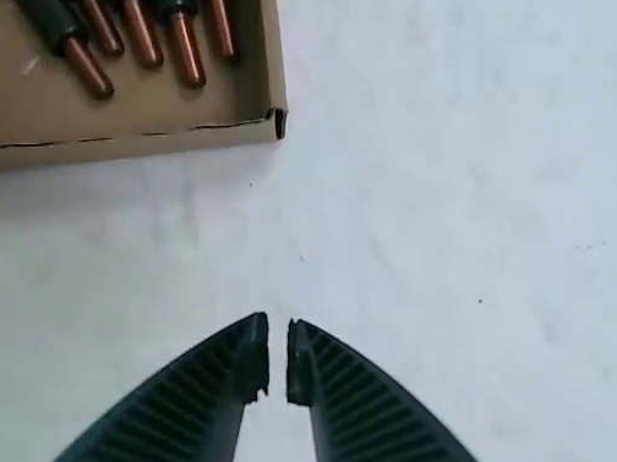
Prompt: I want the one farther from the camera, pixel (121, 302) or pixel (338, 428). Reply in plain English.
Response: Pixel (121, 302) is more distant.

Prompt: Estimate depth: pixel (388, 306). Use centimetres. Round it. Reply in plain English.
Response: I'd estimate 23 cm.

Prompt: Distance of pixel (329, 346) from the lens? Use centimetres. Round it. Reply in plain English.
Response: About 12 cm from the camera.

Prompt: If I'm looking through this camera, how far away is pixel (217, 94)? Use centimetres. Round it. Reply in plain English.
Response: I'd say 24 cm.

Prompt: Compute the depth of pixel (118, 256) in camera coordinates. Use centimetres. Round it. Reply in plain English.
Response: That's 23 cm.

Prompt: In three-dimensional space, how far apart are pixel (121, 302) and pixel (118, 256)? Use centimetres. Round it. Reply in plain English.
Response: 2 cm

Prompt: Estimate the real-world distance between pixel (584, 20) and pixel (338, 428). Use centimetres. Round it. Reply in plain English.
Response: 22 cm

